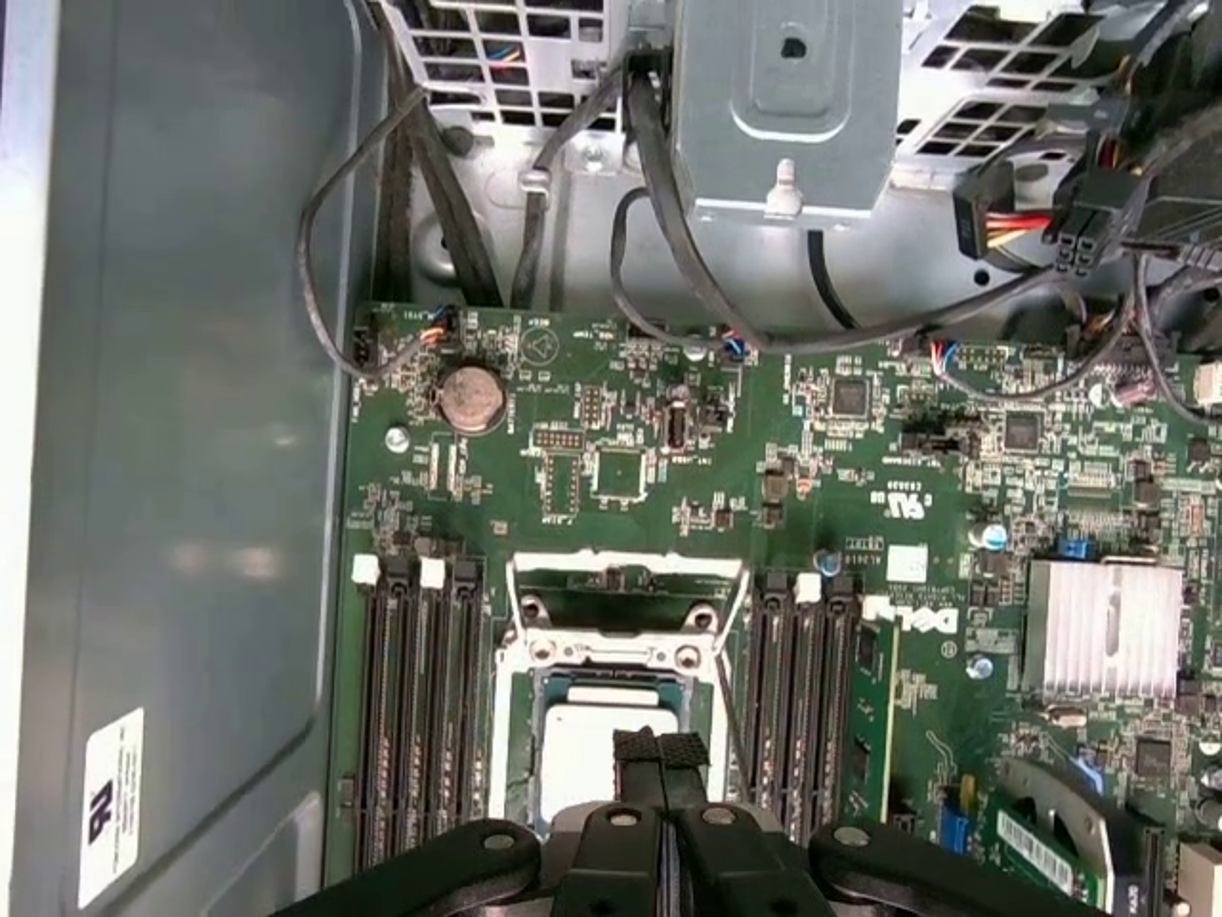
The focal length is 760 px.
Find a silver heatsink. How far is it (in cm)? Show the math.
Location: (1100, 619)
Edge pixels: (1028, 626), (1176, 634)
Size in pixels = sqrt((1176 - 1028)^2 + (634 - 626)^2) = 148 px
Physical size: about 4.6 cm
Depth = focal length * physical size / size in pixels = 760 * 4.6 / 148 = 23.6 cm
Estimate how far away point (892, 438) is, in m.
0.248
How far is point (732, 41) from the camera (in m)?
0.164
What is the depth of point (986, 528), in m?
0.240
